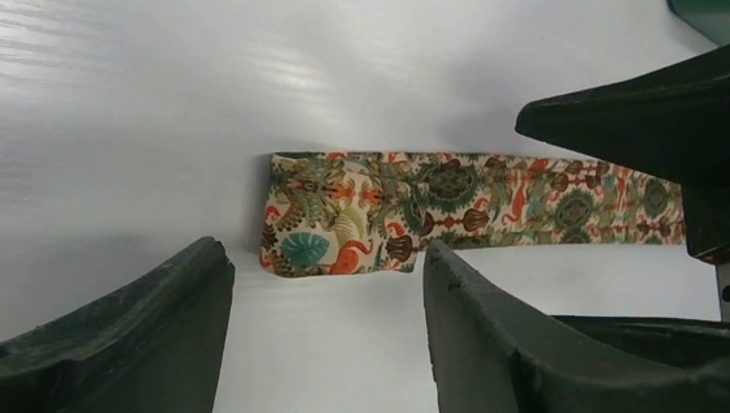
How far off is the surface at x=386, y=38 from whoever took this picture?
Around 23.8cm
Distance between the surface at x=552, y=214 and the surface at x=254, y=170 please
Around 18.8cm
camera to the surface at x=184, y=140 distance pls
Around 18.6cm
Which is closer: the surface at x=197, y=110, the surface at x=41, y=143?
The surface at x=41, y=143
